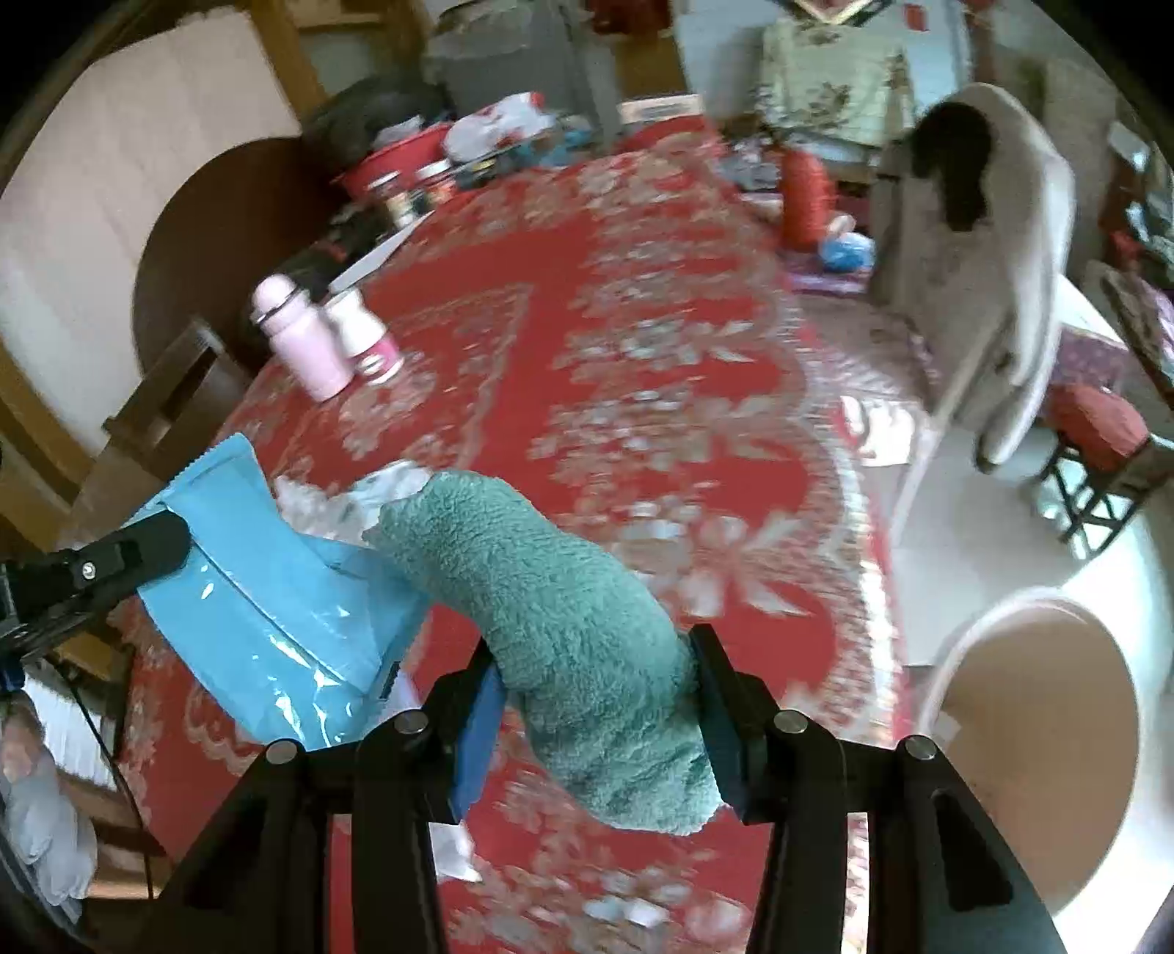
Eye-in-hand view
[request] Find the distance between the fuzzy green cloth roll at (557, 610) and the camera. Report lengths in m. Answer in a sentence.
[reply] The fuzzy green cloth roll at (557, 610) appears at a camera distance of 0.097 m.
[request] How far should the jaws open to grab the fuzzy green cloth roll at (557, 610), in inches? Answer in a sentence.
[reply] The fuzzy green cloth roll at (557, 610) is approximately 1.6 in in width.
